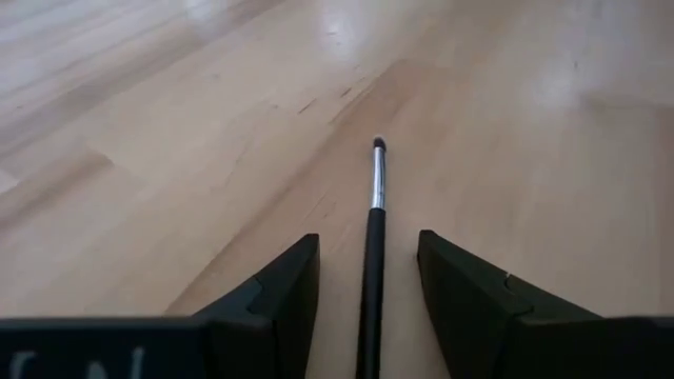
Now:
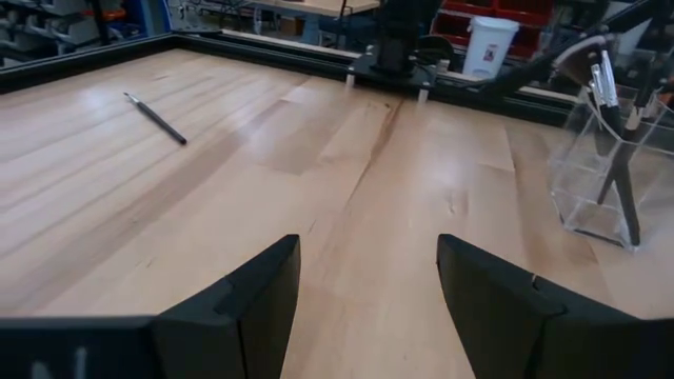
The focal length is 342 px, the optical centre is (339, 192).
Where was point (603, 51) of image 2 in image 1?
out of view
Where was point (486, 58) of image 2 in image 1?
out of view
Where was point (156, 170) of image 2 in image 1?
out of view
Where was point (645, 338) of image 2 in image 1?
on the gripper
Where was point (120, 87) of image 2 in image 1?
out of view
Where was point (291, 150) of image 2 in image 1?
out of view
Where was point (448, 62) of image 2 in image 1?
out of view
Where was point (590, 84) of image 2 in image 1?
out of view
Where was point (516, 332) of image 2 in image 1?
on the gripper
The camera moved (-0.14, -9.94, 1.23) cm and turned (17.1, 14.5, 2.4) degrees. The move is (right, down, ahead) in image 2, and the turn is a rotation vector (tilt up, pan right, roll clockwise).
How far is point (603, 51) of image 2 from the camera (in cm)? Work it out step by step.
Match in image 1: out of view, so can't triangulate
Depth by eye ≈ 24.4 cm
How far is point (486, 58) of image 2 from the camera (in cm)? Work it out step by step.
Match in image 1: out of view, so can't triangulate
Depth by eye ≈ 322.5 cm
